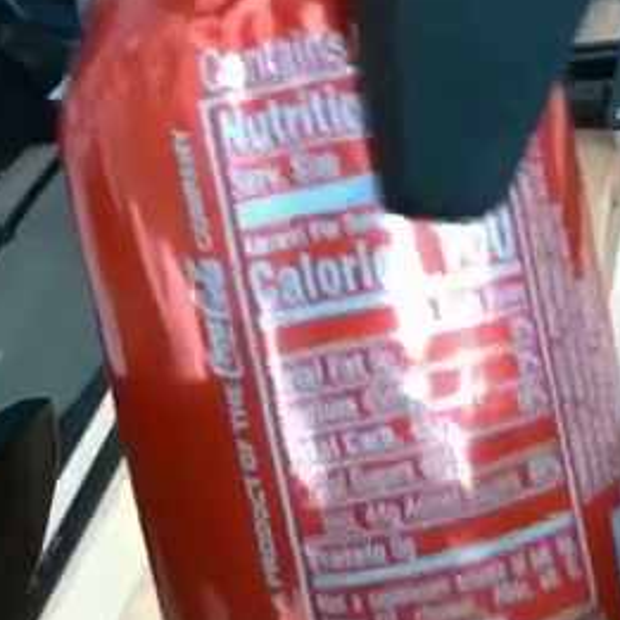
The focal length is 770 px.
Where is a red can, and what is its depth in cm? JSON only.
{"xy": [362, 367], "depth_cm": 7.7}
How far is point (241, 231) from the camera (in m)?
0.079
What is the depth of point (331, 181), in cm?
7.7
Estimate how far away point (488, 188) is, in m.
0.076
